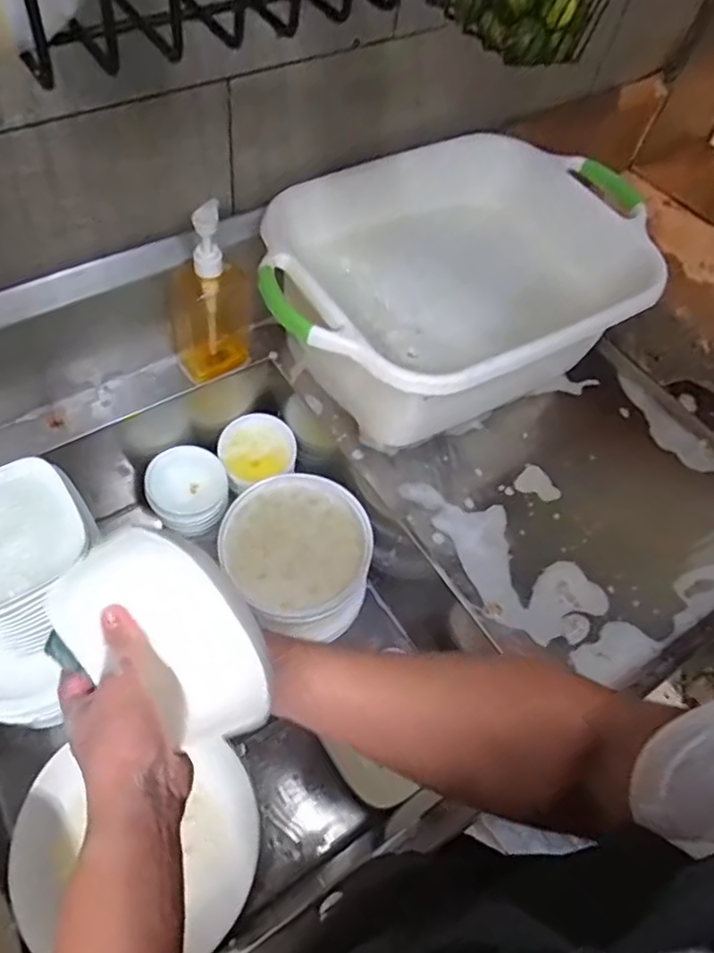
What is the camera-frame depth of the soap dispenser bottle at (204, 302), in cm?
71.0
